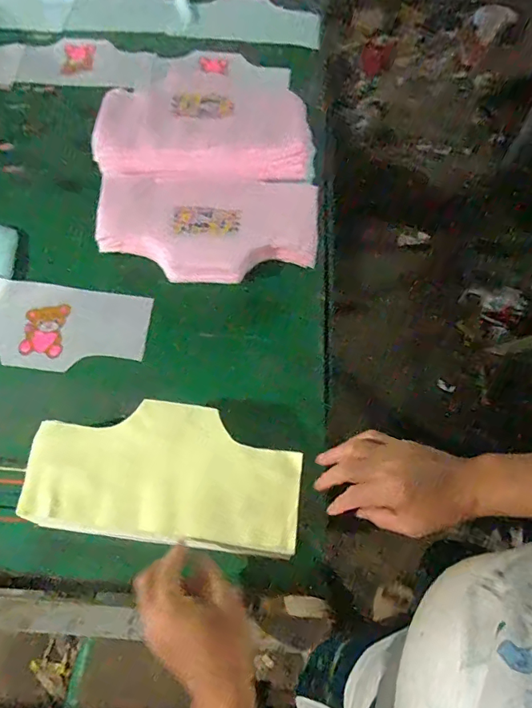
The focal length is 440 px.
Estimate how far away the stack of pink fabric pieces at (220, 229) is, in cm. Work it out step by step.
Edges: (95, 226), (318, 234)
Real size ~ 34.3 cm
Size in the image = sqrt((318 - 95)**2 + (234 - 226)**2) = 223 px
Distance = focal length * real size / size in the image = 440 * 34.3 / 223 = 67.7 cm
